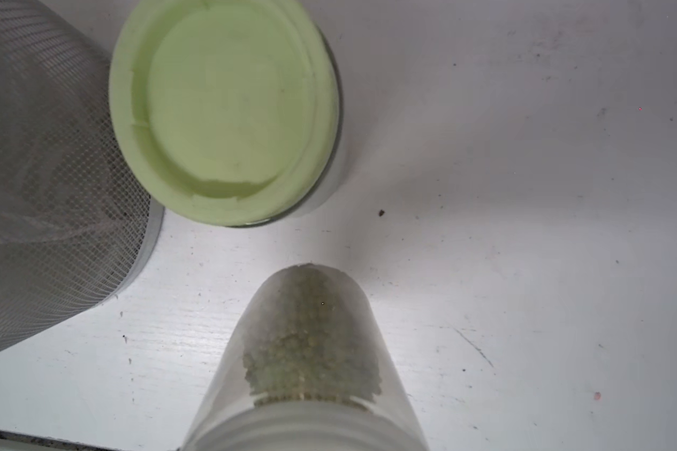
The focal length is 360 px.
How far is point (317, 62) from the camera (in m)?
0.12
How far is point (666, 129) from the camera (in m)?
0.20
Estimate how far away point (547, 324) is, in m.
0.22
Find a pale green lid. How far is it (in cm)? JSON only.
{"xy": [221, 73], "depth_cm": 12.9}
